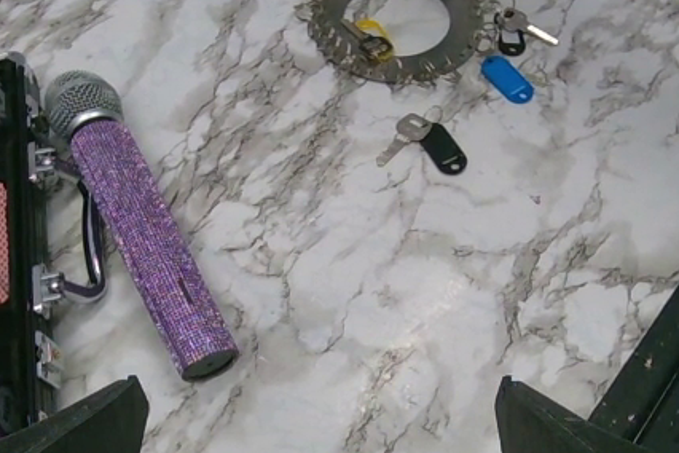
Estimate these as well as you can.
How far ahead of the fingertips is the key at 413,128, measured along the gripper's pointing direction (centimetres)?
Approximately 31.7cm.
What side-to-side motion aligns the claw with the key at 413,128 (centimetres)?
5.6cm to the right.
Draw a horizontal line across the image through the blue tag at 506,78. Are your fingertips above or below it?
Below.
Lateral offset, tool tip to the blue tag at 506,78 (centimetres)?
12.9cm to the right.
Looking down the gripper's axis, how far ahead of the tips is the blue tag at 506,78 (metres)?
Approximately 0.362m.
